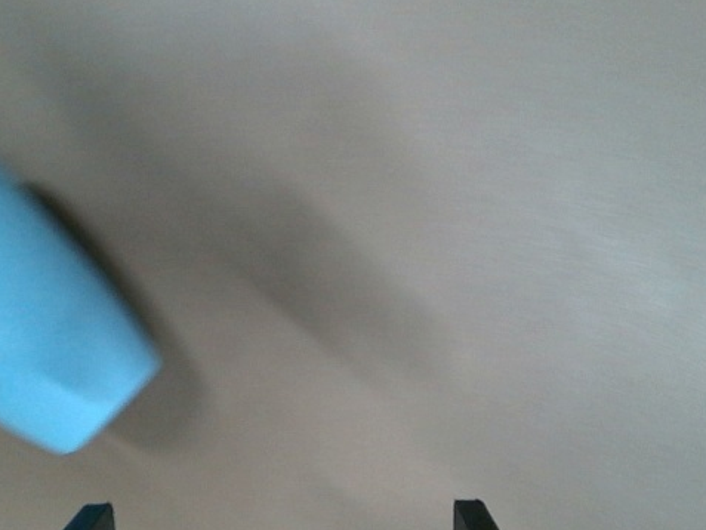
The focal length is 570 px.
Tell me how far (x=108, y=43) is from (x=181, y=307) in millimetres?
112

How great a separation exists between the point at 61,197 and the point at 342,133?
126 mm

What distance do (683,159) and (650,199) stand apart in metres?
0.017

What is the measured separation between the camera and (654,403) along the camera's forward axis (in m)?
0.235

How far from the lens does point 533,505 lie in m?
0.250

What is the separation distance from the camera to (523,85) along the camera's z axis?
0.219 metres

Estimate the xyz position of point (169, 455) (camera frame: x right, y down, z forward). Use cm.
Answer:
(-8.8, 9.1, 26.5)

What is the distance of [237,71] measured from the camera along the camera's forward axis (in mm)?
229

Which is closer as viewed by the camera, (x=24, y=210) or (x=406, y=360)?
(x=24, y=210)

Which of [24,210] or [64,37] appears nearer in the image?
[24,210]

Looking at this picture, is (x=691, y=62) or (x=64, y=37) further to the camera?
(x=64, y=37)

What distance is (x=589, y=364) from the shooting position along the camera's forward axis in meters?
0.235

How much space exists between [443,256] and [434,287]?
0.044ft

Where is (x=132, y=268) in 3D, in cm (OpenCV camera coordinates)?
(-9.8, 0.2, 24.9)

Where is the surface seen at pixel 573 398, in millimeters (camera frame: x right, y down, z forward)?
(91, 56, 239)

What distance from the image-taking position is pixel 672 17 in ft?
0.687

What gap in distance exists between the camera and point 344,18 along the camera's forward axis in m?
0.221

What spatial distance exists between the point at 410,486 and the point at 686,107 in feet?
0.612

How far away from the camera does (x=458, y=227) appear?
0.231m

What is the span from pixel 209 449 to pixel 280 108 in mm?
157

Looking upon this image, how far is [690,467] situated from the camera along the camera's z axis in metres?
0.239
